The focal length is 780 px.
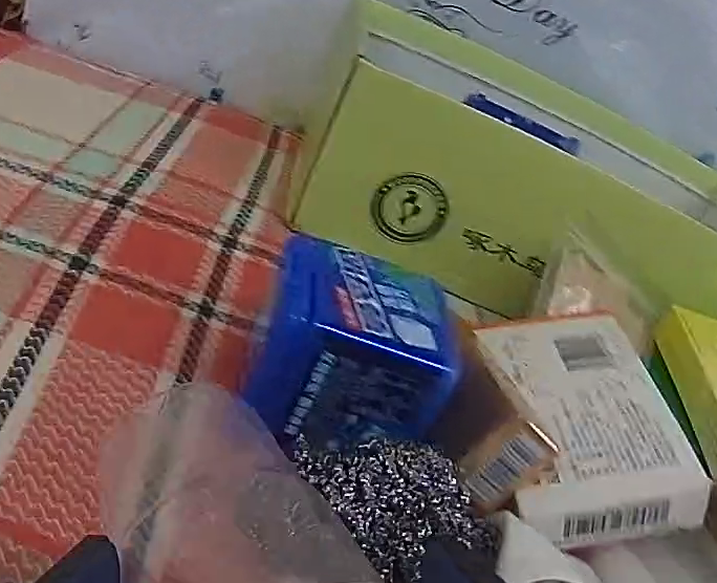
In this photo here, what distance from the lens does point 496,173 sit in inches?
13.30

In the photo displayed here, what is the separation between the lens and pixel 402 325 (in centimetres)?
23.0

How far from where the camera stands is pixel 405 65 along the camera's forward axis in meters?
0.465

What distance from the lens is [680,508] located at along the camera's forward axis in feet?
0.754

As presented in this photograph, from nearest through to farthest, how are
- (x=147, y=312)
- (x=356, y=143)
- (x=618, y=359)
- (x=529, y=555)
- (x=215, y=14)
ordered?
(x=529, y=555) < (x=147, y=312) < (x=618, y=359) < (x=356, y=143) < (x=215, y=14)

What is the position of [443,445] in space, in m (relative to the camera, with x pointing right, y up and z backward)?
(0.027, -0.047, -0.240)

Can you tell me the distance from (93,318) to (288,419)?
0.262ft

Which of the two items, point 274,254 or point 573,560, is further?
point 274,254

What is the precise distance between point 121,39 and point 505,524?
38.6cm

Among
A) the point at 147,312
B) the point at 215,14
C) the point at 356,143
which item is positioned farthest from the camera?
the point at 215,14

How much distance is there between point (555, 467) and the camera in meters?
0.242

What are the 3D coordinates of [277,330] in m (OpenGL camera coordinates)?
(-0.023, -0.011, -0.218)

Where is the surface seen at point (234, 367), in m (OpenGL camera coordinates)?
(-0.043, -0.026, -0.268)

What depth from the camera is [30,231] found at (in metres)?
0.279

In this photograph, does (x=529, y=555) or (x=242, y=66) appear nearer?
(x=529, y=555)

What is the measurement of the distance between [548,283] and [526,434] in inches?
5.29

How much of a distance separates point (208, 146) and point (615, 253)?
21.0 cm

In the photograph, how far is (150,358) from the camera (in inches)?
9.95

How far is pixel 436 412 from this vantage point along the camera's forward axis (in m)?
0.231

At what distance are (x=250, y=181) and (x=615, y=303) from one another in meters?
0.187

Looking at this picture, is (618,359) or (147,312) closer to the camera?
(147,312)

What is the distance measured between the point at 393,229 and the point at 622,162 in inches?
8.55

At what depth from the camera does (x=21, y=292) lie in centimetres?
25.0
